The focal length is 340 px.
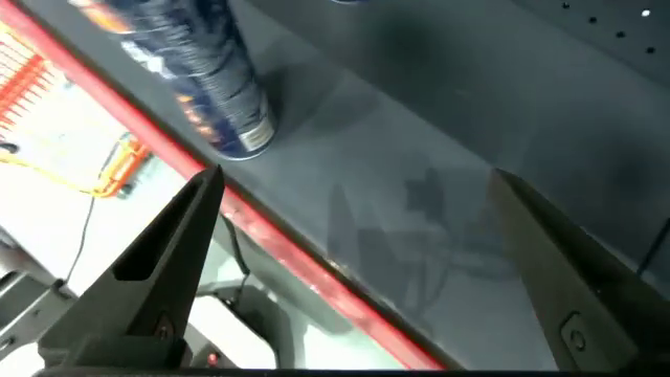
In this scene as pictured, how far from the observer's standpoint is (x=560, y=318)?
0.083m

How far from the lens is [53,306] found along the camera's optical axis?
0.376 m

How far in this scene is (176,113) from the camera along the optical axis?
0.314 metres

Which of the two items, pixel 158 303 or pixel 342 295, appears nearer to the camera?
pixel 158 303

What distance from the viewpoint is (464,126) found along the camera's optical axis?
0.304 m

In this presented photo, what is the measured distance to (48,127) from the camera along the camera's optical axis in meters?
1.536

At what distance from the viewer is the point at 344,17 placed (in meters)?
0.345

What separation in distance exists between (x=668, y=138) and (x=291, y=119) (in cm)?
33.0

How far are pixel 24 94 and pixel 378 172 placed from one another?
2.014 m

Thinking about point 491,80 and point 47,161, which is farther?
point 47,161

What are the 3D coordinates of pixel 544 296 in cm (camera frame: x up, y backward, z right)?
(-2.9, -8.9, 5.5)

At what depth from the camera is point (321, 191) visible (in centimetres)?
29.2

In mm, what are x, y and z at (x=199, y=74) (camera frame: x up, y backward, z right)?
(61, -182, -72)

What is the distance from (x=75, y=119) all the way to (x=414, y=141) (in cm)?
177.3

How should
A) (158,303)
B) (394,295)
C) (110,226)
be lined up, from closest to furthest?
(158,303)
(394,295)
(110,226)

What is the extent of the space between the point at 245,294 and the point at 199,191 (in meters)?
1.058

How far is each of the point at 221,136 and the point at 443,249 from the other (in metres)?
0.192

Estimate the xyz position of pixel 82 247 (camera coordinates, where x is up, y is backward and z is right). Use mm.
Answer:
(-240, -1363, -1016)

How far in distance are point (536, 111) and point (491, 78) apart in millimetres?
50

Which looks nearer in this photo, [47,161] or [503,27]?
[503,27]

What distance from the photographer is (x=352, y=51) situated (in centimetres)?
33.3

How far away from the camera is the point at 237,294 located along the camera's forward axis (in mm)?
1079

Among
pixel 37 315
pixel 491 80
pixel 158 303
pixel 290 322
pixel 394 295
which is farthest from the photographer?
pixel 290 322
